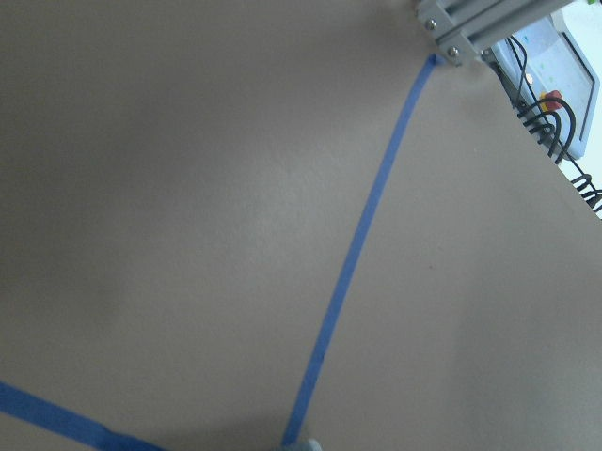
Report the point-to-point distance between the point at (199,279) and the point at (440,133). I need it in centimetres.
24.8 cm
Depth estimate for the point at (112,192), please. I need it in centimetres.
22.1 cm
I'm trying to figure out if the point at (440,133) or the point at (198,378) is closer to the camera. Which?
the point at (198,378)
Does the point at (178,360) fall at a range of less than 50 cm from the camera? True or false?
true
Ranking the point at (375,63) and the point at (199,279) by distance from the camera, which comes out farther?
the point at (375,63)
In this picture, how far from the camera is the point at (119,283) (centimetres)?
21.7 cm
